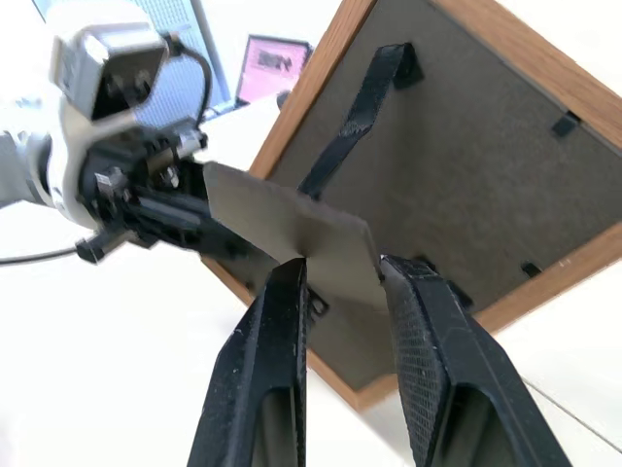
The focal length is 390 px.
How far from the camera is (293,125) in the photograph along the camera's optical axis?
0.152 meters

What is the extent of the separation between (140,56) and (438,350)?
0.164m

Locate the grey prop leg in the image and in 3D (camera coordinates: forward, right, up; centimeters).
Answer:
(293, 226), at (9.2, -0.3, 0.2)

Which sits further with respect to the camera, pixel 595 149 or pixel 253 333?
pixel 595 149

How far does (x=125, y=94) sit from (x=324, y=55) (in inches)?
3.70

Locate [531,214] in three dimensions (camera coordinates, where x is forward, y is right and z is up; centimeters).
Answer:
(12.6, 7.5, 0.6)

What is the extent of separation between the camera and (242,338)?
6.8 centimetres

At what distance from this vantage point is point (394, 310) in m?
0.085

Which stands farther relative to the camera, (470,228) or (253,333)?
(470,228)

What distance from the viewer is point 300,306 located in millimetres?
73

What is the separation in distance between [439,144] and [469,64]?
26 millimetres

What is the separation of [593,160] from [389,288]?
0.259 feet

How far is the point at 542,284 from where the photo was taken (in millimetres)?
133

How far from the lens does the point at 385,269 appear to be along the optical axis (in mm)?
89

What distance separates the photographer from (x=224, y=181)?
0.097 metres

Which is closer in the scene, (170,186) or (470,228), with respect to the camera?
(470,228)

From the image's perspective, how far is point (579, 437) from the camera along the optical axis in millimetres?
235

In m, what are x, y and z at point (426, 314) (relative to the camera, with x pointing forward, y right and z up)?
(0.068, 0.021, -0.015)
